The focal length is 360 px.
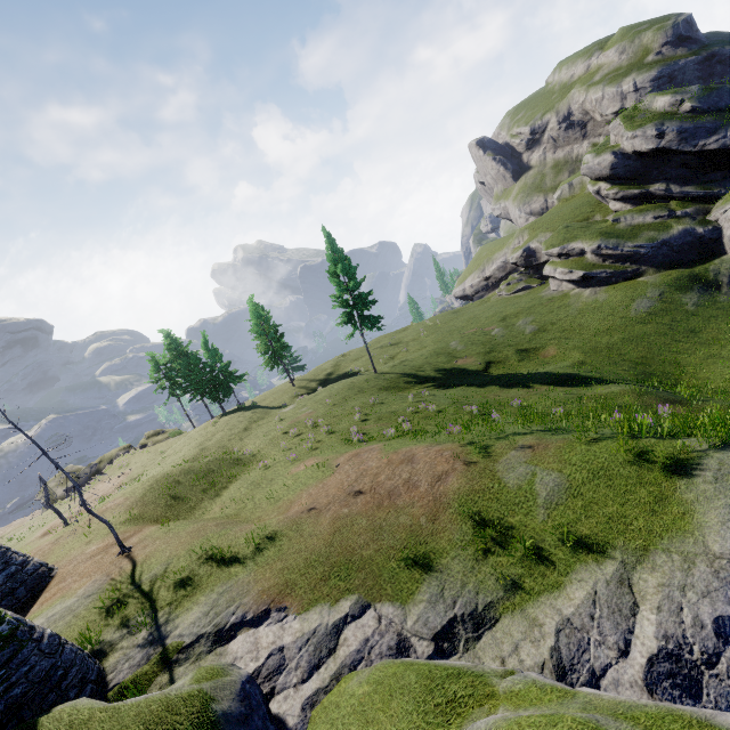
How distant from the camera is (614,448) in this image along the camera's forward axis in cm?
1112

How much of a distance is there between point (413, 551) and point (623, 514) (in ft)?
19.3

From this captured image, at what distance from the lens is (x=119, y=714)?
7672mm

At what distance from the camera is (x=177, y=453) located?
1382 inches

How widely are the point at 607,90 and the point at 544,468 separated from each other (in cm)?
6636

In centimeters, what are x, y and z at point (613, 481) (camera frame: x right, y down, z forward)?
(694, 327, 1021)

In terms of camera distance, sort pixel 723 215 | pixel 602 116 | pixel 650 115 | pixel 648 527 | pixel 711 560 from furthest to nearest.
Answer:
pixel 602 116 → pixel 650 115 → pixel 723 215 → pixel 648 527 → pixel 711 560

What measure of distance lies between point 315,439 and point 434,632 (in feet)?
52.7

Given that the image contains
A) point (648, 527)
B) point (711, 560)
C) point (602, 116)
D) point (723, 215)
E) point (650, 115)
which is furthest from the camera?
point (602, 116)

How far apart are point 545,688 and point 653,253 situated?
4138 cm

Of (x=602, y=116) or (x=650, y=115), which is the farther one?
(x=602, y=116)

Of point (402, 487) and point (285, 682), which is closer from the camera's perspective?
point (285, 682)

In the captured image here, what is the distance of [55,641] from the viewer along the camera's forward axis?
9680 mm

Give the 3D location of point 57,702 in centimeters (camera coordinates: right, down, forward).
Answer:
(-762, 835, 905)

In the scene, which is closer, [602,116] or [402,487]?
[402,487]

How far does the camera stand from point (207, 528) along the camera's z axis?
53.5 ft

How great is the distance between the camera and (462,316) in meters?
49.8

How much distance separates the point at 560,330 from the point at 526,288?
15.7 m

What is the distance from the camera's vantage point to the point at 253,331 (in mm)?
48062

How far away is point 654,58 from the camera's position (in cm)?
5034

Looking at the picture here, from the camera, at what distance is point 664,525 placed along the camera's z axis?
877 cm

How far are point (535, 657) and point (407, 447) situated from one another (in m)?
9.19

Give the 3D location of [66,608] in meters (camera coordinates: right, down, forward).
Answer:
(-10.98, 8.97, 13.44)
